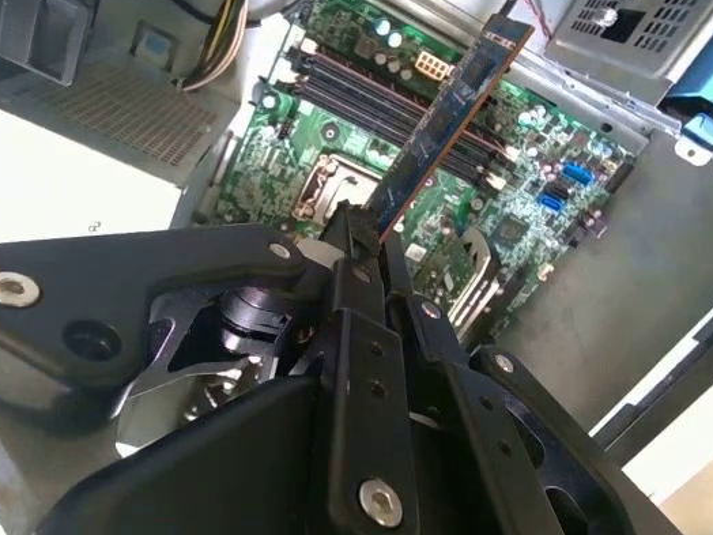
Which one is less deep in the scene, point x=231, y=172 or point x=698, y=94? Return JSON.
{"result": "point x=698, y=94"}

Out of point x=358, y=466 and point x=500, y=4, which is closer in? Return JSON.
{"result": "point x=358, y=466"}

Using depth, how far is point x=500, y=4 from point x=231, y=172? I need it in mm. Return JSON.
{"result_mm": 202}

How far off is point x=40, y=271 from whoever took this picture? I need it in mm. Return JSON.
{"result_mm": 72}

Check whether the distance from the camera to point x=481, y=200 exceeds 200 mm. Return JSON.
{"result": true}

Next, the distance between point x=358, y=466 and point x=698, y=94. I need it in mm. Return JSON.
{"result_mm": 213}

